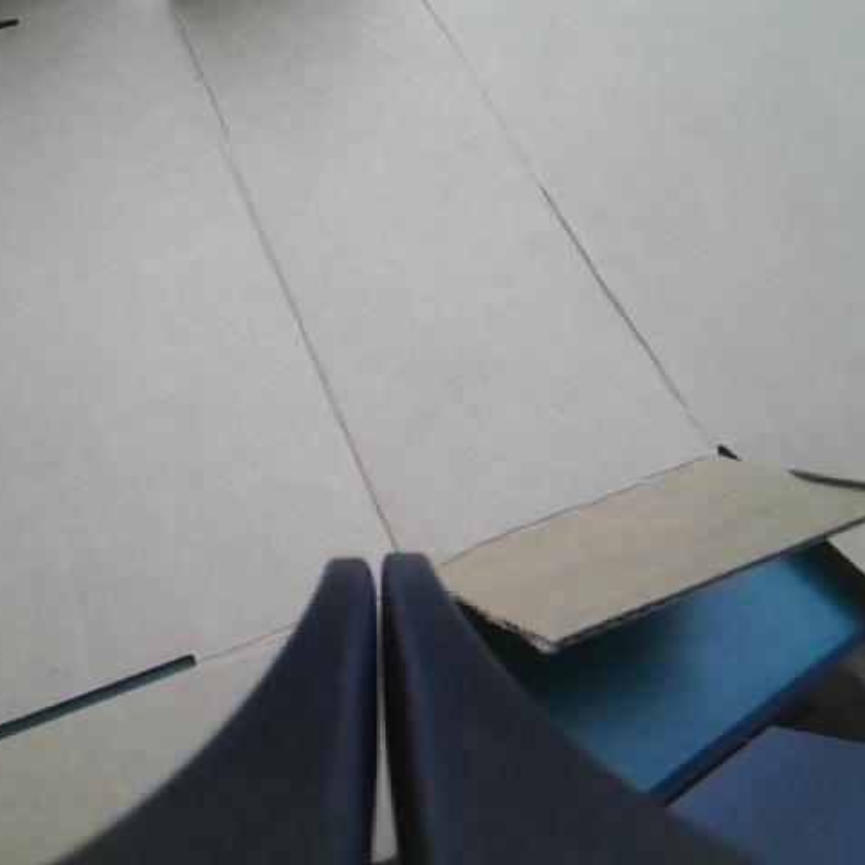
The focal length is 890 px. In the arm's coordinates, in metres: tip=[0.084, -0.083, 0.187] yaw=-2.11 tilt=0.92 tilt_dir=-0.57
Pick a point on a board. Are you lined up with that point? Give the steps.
Board: at (71, 361)
Where the gripper would land if it went straight down: (364, 775)
Gap right in the picture ≈ -0.091 m
Gap up in the picture ≈ 0.123 m
Picture right, in the arm's axes = (cos(yaw), sin(yaw)) = (cos(-2.11), sin(-2.11)) = (-0.513, -0.858)
Picture up, in the arm's axes = (-sin(yaw), cos(yaw)) = (0.858, -0.513)
Move = gap right × picture right + gap up × picture up = -0.091 × (-0.513, -0.858) + 0.123 × (0.858, -0.513) = (0.152, 0.015) m
Target = tip + move = (0.084, -0.083) + (0.152, 0.015) = (0.236, -0.068) m
Distance to move = √(0.152² + 0.015²) = 0.153 m
Lined up (within 0.02 m)? 0.153 ≥ 0.02, so no
